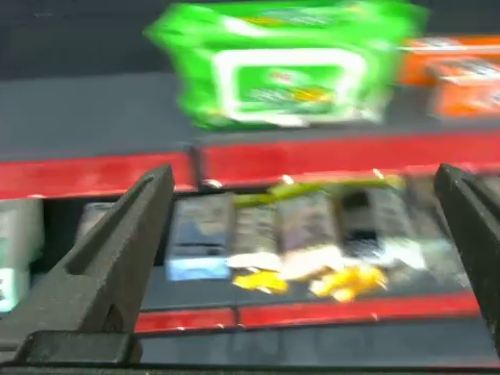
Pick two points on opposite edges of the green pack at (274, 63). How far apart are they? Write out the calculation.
True span: about 18.9 cm
Edge pixels: (176, 67), (399, 60)
Span in the image = sqrt((399 - 176)^2 + (67 - 60)^2) = 223 px
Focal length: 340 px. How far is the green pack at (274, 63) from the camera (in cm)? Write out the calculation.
Distance from the camera = focal length * true span / span in the image = 340 * 18.9 / 223 = 28.8 cm
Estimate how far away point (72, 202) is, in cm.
78.6
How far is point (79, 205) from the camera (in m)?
0.779
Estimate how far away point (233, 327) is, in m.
0.691
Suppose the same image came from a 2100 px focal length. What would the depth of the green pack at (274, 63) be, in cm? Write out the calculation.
Distance from the camera = focal length * true span / span in the image = 2100 * 18.9 / 223 = 178.0 cm
